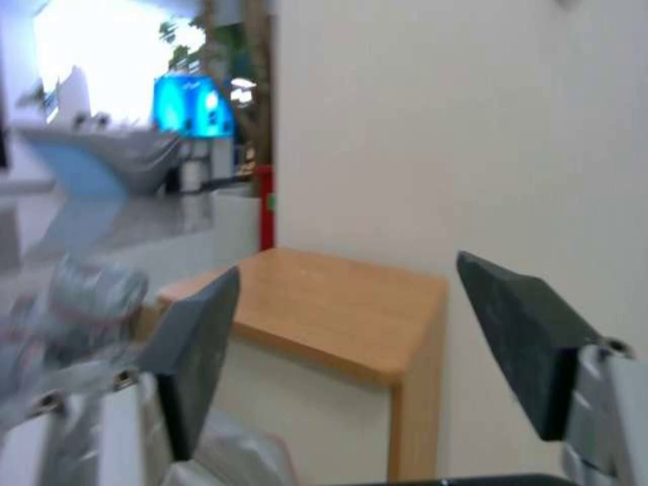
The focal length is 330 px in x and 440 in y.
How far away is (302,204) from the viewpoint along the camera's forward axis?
819 mm

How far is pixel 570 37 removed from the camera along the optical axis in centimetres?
54.0

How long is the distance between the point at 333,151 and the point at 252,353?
1.392 feet

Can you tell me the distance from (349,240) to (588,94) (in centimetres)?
48.4

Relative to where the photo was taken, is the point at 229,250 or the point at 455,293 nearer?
the point at 455,293

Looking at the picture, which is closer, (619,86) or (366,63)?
(619,86)

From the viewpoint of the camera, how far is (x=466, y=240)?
2.144ft

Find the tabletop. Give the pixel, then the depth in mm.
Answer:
(325,304), 526 mm

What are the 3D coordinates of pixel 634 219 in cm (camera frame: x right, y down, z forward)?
(51.7, -3.1, 53.3)

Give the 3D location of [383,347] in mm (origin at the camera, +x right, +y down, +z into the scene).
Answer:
(77, 98, 416)

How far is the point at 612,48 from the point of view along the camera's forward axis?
0.52 metres

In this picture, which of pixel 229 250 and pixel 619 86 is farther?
pixel 229 250

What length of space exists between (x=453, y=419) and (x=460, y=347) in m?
0.13

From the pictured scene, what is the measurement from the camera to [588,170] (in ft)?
1.81

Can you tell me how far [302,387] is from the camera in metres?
0.44

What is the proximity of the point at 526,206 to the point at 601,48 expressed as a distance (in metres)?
0.22

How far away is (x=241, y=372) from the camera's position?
19.09 inches

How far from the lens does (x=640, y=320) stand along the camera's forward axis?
0.55 meters
